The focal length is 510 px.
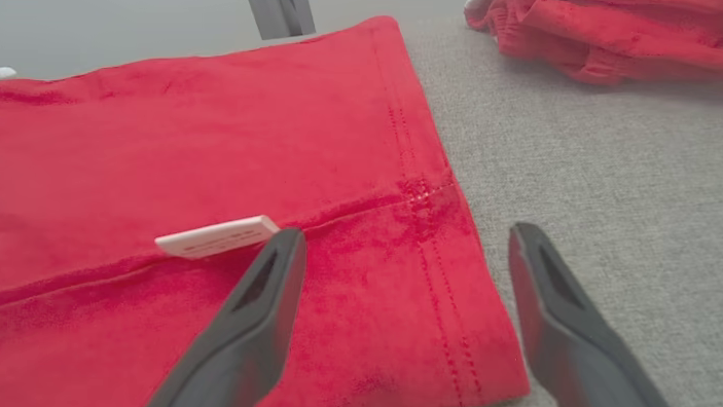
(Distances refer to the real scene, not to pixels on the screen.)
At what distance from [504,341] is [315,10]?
0.581 metres

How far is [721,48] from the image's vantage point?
194mm

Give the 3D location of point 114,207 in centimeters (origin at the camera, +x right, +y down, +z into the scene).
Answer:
(-9.7, 0.1, 20.6)

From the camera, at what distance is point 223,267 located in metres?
0.169

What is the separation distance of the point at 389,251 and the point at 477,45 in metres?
0.175

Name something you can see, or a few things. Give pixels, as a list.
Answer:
- care label [217, 235]

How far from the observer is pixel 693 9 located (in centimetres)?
19.5

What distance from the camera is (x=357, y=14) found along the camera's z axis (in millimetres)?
630

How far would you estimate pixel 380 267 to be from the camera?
6.19 inches

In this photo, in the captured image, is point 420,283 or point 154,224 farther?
point 154,224

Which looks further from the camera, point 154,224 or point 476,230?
point 154,224

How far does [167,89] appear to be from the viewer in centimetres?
28.5

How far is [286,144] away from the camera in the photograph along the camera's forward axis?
0.224 meters

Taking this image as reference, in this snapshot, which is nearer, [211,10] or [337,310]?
[337,310]

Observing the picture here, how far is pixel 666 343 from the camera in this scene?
13.1 cm

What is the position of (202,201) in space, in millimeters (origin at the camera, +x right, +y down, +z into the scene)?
(-62, -1, 201)

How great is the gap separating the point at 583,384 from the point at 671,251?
108 millimetres
